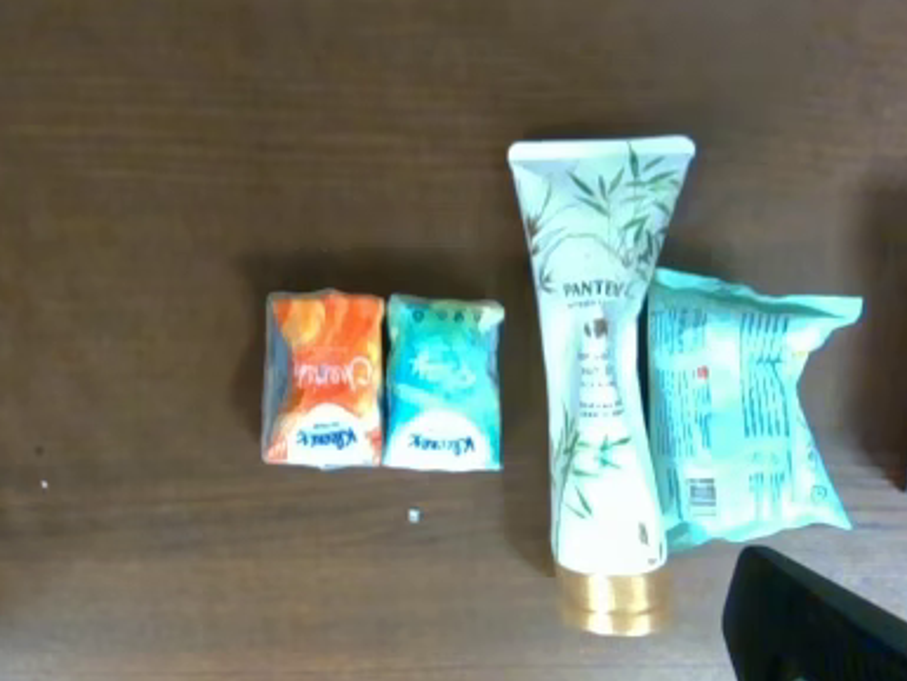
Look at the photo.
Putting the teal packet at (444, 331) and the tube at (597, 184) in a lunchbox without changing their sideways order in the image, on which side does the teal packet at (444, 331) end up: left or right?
left
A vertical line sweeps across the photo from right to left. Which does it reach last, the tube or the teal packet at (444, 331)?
the teal packet
